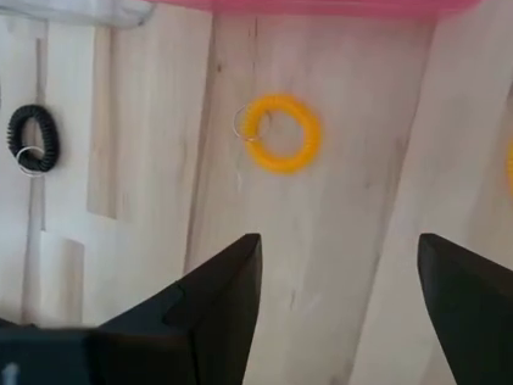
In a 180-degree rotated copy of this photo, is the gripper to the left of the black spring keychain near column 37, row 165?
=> Yes.
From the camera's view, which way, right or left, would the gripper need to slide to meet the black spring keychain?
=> Left.
